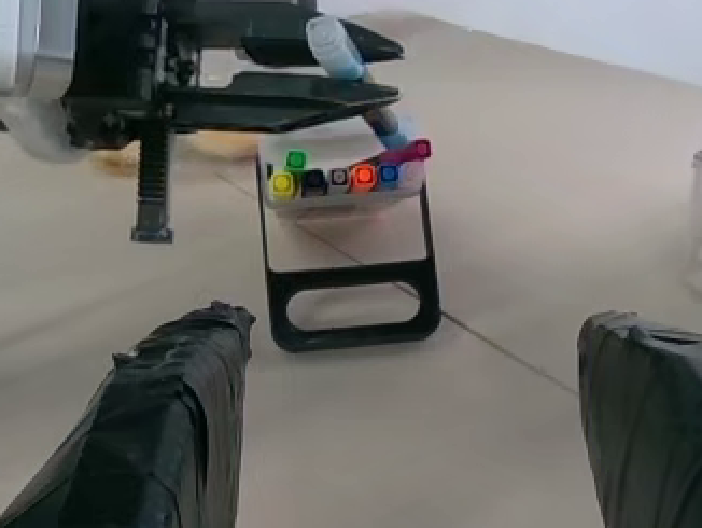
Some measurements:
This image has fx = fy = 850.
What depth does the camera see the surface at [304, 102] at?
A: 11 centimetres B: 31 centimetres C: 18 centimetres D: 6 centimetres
B
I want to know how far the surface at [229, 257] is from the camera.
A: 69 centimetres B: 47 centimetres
B
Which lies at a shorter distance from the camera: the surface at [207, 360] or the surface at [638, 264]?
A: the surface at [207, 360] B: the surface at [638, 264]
A
